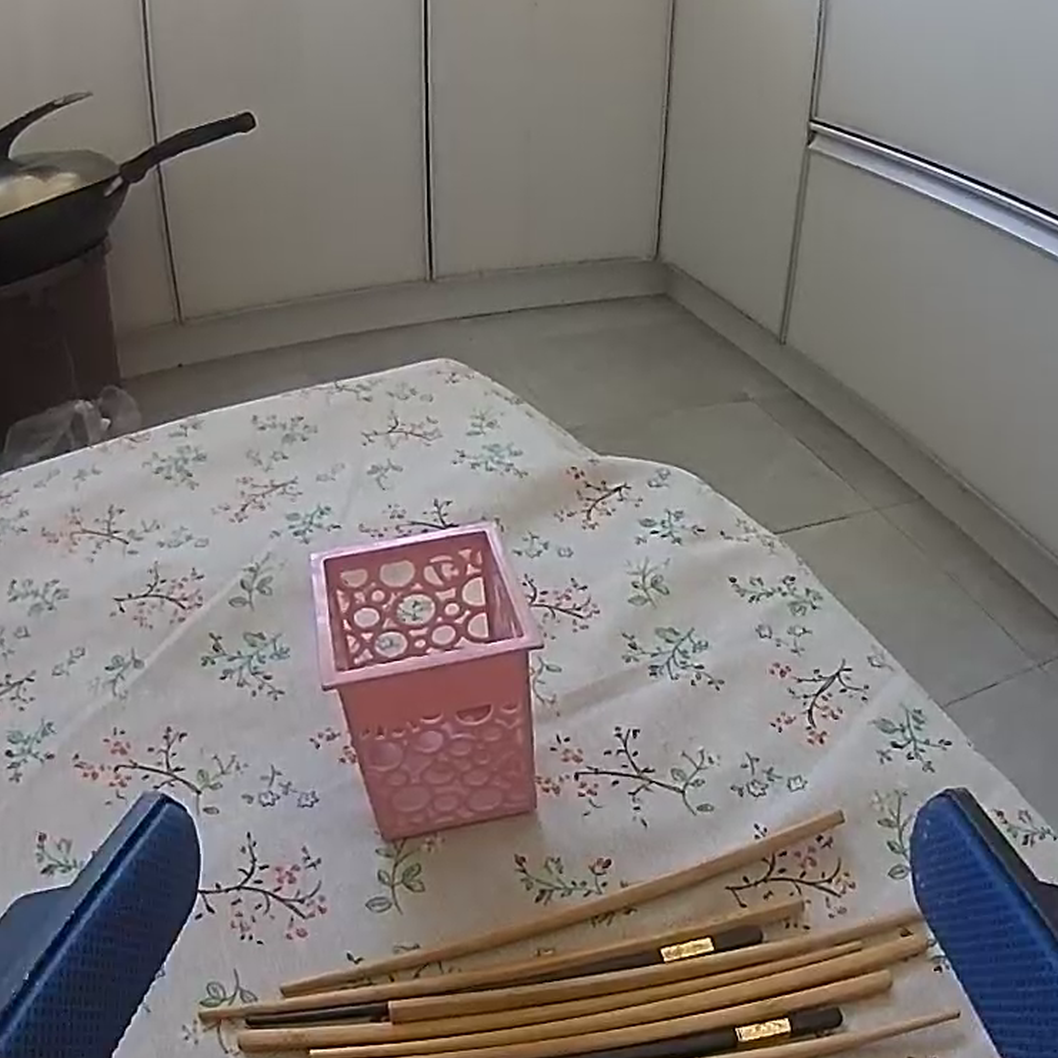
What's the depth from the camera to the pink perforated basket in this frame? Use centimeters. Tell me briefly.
Estimated at 32.0 cm.
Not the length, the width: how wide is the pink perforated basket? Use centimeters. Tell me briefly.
I'd estimate 6.7 cm.
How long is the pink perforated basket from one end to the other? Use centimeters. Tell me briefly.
Best guess, 12.0 cm.
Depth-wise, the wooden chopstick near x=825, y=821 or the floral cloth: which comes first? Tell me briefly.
The wooden chopstick is in front.
